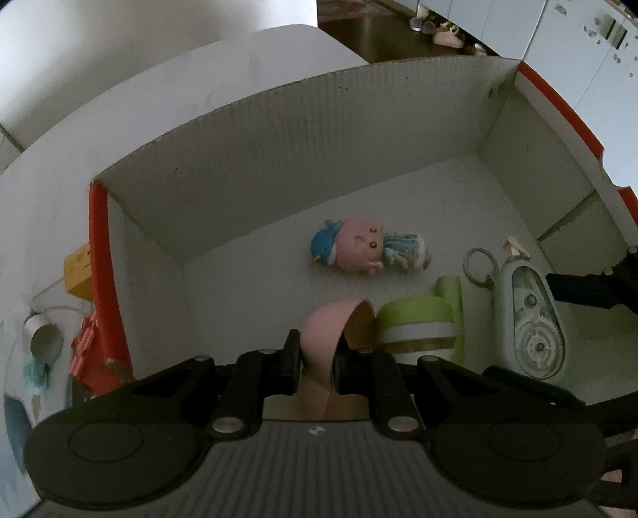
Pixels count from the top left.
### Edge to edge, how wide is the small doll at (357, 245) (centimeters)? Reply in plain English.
A grasp on the small doll at (357, 245) requires a jaw opening of about 2.9 cm.

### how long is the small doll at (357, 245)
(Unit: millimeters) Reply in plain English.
Judging from the image, the small doll at (357, 245) is about 73 mm long.

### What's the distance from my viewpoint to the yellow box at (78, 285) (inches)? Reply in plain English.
From the lens, the yellow box at (78, 285) is about 6.4 in away.

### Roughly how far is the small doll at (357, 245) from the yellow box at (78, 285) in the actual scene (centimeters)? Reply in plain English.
The real-world distance between the small doll at (357, 245) and the yellow box at (78, 285) is approximately 19.9 cm.

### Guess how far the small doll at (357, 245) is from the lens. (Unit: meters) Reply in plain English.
Relative to the camera, the small doll at (357, 245) sits at a depth of 0.165 m.

